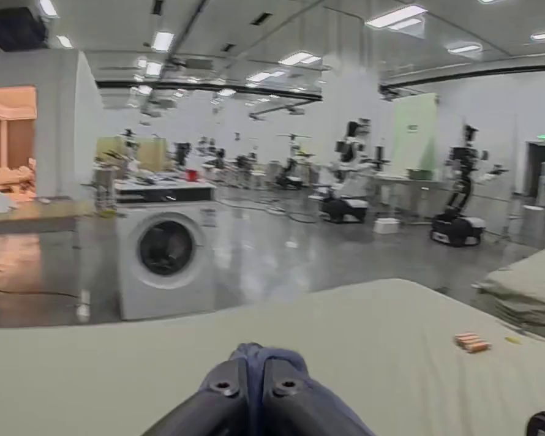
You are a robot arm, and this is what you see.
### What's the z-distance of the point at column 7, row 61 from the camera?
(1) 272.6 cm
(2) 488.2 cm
2

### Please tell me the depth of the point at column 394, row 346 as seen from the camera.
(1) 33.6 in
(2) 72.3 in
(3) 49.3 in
1

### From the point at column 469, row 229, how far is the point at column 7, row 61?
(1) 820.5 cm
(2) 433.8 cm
1

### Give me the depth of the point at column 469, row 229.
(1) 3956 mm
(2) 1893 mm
1

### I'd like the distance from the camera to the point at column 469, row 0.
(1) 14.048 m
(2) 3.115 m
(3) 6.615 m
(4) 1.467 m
3

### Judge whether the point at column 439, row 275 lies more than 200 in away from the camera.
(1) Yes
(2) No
2

